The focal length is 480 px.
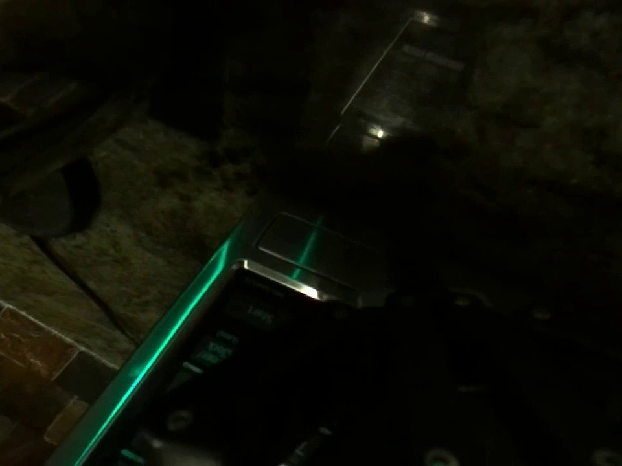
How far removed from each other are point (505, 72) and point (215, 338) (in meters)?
0.16

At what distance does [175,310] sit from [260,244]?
0.166ft

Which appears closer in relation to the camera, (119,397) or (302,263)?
(119,397)

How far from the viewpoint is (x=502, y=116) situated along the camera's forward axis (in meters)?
0.20

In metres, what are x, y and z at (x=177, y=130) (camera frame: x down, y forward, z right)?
(-0.061, 0.284, -0.079)

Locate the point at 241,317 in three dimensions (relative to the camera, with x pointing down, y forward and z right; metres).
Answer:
(0.035, 0.199, -0.029)

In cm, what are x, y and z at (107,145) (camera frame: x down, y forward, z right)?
(-5.8, 31.6, -13.4)

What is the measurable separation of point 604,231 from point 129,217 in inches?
12.05

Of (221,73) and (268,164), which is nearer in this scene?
(221,73)

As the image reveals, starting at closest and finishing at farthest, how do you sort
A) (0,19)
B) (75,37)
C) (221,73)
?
(0,19) → (75,37) → (221,73)

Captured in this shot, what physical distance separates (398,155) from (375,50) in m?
0.05

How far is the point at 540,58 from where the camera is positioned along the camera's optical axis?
185 mm

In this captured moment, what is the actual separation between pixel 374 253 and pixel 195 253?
17.2 cm

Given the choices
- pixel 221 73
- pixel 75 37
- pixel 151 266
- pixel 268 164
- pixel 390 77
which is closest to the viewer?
pixel 75 37

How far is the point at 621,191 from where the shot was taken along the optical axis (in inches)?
8.07

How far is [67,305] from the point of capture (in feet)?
1.67

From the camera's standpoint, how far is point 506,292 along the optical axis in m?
0.24

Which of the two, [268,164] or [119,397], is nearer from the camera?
[119,397]

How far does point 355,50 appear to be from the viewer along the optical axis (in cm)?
21.1

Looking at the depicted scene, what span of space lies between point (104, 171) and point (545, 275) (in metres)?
0.29

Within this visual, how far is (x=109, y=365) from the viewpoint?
564 mm

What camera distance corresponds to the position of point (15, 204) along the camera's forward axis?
0.38m

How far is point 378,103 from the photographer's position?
0.732 feet
